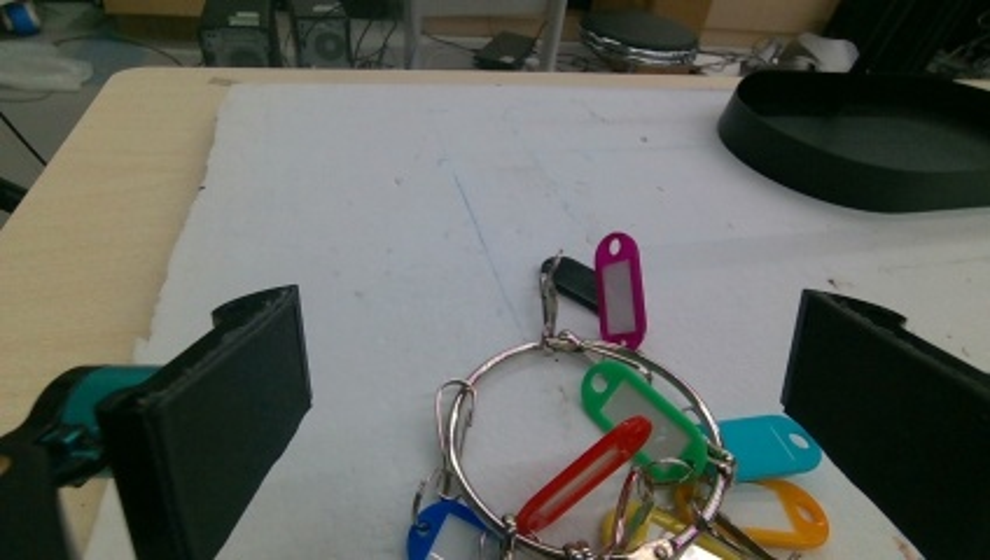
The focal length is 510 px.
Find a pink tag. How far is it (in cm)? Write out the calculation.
Pixel: (617, 255)
Edges: (599, 293), (641, 290)
Apparent size = √((641 − 599)² + (293 − 290)²) = 42 px
True size ≈ 1.7 cm
Distance from the camera = focal length × true size ÷ apparent size = 510 × 1.7 ÷ 42 = 20.6 cm
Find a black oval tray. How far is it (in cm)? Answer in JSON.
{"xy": [872, 141], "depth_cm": 40.4}
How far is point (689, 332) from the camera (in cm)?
21.6
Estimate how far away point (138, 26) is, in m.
2.06
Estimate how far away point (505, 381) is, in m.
0.18
